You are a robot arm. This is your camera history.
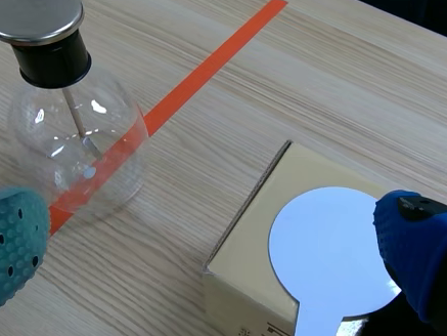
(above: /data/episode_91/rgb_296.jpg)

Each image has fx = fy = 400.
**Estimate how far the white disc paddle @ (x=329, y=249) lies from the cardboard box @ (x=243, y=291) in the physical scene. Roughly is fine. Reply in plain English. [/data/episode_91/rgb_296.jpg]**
About 49 mm.

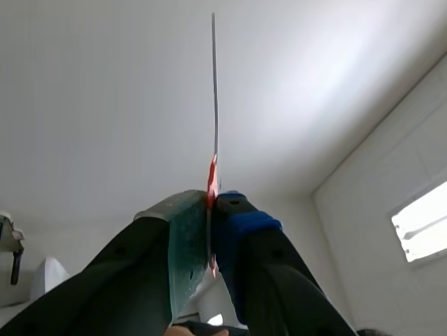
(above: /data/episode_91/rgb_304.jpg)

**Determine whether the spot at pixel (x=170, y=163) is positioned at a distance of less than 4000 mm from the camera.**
Yes

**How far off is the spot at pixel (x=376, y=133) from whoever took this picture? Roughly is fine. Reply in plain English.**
Looks like 2078 mm.

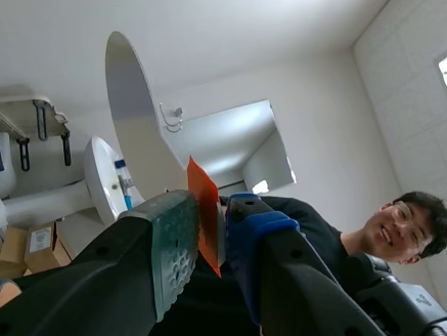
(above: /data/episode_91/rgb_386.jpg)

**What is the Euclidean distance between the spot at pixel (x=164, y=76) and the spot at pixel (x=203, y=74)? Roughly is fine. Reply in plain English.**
Best guess: 250 mm.

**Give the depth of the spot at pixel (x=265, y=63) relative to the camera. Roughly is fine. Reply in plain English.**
It's about 2587 mm away.

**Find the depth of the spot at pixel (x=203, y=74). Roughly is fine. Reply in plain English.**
Around 2495 mm.

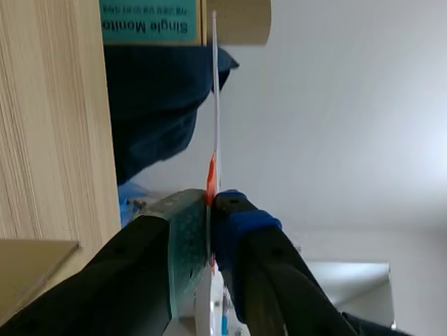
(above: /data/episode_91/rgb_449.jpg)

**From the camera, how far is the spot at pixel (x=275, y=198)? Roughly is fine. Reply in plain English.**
Close to 2198 mm.

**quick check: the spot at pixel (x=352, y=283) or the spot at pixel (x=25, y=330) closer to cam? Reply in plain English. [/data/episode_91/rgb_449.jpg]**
The spot at pixel (x=25, y=330) is closer.

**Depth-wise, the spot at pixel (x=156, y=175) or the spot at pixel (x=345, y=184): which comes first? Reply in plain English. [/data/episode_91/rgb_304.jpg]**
The spot at pixel (x=156, y=175) is closest.

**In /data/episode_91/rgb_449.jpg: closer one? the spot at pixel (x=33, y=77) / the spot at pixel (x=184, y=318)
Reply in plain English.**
Pretty sure it's the spot at pixel (x=33, y=77).

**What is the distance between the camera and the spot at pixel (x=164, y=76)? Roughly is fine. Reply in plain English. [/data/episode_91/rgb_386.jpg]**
About 2381 mm.

